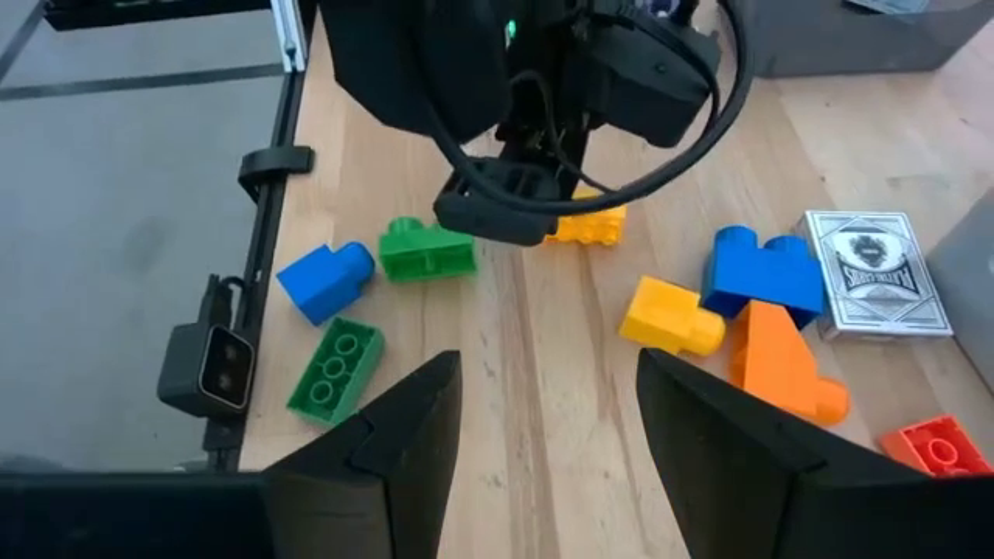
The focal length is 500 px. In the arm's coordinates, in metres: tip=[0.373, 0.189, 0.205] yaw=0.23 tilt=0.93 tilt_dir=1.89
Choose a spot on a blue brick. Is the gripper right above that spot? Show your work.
Blue brick: at (325, 278)
Going straight down, the gripper lands at: (563, 507)
Gap right in the picture ≈ -0.144 m
Gap up in the picture ≈ 0.132 m
Picture right, in the arm's axes = (cos(yaw), sin(yaw)) = (cos(0.23), sin(0.23)) = (0.974, 0.228)
Picture up, in the arm's axes = (-sin(yaw), cos(yaw)) = (-0.228, 0.974)
Move = gap right × picture right + gap up × picture up = -0.144 × (0.974, 0.228) + 0.132 × (-0.228, 0.974) = (-0.170, 0.096) m
Goal = tip + move = (0.373, 0.189) + (-0.170, 0.096) = (0.203, 0.285) m
Length of the move = √((-0.170)² + 0.096²) = 0.195 m
Lined up (within 0.02 m)? 0.195 ≥ 0.02, so no
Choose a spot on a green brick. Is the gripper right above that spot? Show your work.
Green brick: at (427, 247)
Going straight down, the gripper lands at: (563, 507)
Gap right in the picture ≈ -0.078 m
Gap up in the picture ≈ 0.153 m
Picture right, in the arm's axes = (cos(yaw), sin(yaw)) = (cos(0.23), sin(0.23)) = (0.974, 0.228)
Picture up, in the arm's axes = (-sin(yaw), cos(yaw)) = (-0.228, 0.974)
Move = gap right × picture right + gap up × picture up = -0.078 × (0.974, 0.228) + 0.153 × (-0.228, 0.974) = (-0.111, 0.131) m
Goal = tip + move = (0.373, 0.189) + (-0.111, 0.131) = (0.262, 0.320) m
Length of the move = √((-0.111)² + 0.131²) = 0.172 m
Lined up (within 0.02 m)? 0.172 ≥ 0.02, so no
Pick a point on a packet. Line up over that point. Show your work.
Packet: at (879, 275)
Going straight down, the gripper lands at: (563, 507)
Gap right in the picture ≈ 0.209 m
Gap up in the picture ≈ 0.129 m
Picture right, in the arm's axes = (cos(yaw), sin(yaw)) = (cos(0.23), sin(0.23)) = (0.974, 0.228)
Picture up, in the arm's axes = (-sin(yaw), cos(yaw)) = (-0.228, 0.974)
Move = gap right × picture right + gap up × picture up = 0.209 × (0.974, 0.228) + 0.129 × (-0.228, 0.974) = (0.174, 0.173) m
Goal = tip + move = (0.373, 0.189) + (0.174, 0.173) = (0.547, 0.362) m
Length of the move = √(0.174² + 0.173²) = 0.245 m
Lined up before the move (within 0.02 m)? 0.245 ≥ 0.02, so no
